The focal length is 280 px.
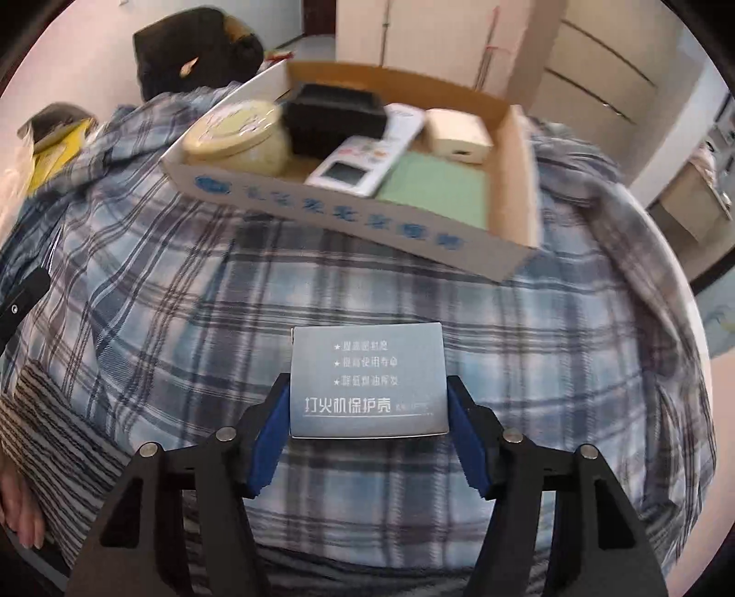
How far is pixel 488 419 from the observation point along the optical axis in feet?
0.269

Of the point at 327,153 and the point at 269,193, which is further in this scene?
the point at 327,153

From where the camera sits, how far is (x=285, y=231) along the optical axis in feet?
0.532

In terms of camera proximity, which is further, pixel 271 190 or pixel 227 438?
pixel 271 190

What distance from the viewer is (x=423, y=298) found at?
0.490 ft

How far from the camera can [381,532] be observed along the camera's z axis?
99mm

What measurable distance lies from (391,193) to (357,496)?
0.557 feet

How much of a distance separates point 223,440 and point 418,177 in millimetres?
186

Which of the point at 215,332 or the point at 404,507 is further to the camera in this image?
the point at 215,332

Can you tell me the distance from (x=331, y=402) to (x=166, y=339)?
0.103m

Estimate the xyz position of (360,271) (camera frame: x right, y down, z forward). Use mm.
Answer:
(-3, -19, 154)

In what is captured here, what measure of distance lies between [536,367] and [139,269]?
259 millimetres

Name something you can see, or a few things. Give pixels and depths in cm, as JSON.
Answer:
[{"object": "white remote control", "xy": [368, 161], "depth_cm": 16.7}, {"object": "black box", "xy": [333, 117], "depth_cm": 14.8}, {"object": "small cream box", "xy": [457, 131], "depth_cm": 18.3}, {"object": "flat grey metal case", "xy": [368, 379], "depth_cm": 10.7}, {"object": "round cream tin", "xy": [239, 133], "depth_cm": 13.2}]

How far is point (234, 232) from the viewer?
0.527 ft

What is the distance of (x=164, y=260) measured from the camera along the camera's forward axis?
15.0 cm

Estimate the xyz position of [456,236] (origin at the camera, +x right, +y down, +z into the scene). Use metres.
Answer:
(0.044, -0.034, 0.131)

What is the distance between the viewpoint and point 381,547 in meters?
0.095

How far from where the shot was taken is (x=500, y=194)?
0.184 meters
